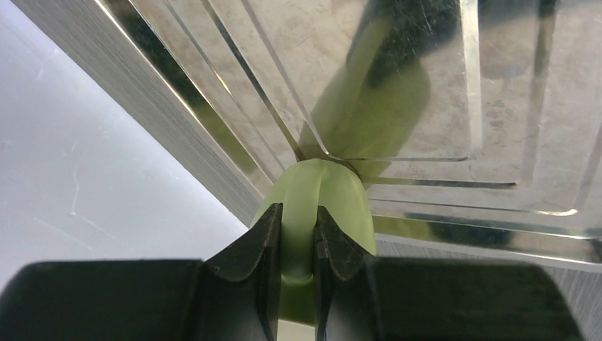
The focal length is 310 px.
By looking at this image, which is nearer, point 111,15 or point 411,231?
point 111,15

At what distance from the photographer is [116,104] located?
27.2 cm

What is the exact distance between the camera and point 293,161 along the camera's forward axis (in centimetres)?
21.7

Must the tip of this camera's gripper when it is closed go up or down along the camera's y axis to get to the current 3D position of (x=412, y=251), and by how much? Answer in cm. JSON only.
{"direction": "down", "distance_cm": 5.0}

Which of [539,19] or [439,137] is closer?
[539,19]

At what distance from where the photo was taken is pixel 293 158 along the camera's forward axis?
21.5 centimetres

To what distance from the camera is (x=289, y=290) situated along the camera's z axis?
0.12 m

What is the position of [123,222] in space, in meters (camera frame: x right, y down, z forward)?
(-0.170, 0.048, 0.293)

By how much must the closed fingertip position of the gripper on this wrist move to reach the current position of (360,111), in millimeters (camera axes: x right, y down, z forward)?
(33, -49, 8)

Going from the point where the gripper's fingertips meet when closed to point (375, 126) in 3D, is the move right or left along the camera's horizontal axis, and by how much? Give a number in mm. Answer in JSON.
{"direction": "right", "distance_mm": 42}

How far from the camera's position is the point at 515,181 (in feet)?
0.51

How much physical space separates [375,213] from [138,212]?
0.23 metres

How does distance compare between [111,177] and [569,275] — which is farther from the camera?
[111,177]

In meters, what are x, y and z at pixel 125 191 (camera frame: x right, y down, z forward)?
(-0.169, 0.018, 0.293)

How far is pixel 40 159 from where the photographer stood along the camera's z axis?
238 mm

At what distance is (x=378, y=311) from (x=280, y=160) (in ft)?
0.64

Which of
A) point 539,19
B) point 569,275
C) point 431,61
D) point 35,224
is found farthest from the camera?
point 35,224

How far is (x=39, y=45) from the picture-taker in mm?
233

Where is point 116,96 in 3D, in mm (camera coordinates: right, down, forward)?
(-145, -60, 240)

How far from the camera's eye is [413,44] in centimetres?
11.9

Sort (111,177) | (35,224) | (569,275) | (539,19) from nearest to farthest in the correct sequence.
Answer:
(539,19), (569,275), (35,224), (111,177)

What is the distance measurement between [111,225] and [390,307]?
31.6cm

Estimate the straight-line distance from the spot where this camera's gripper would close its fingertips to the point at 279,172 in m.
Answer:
0.09

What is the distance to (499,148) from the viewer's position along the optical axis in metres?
0.14

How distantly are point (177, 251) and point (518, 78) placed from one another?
342 millimetres

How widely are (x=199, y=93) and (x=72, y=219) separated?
0.563 feet
